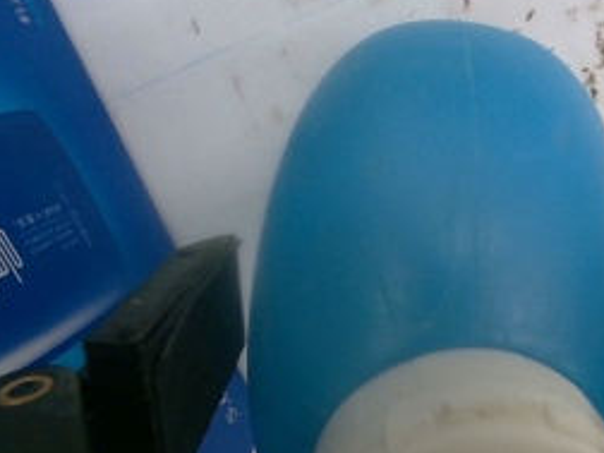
The estimated depth of point (243, 99) from the camera is 22 centimetres.
Of the pair point (58, 394) and point (173, 68), the one farther out is point (173, 68).
Checking point (29, 307) against point (32, 46), the farther from the camera turns out to be point (32, 46).
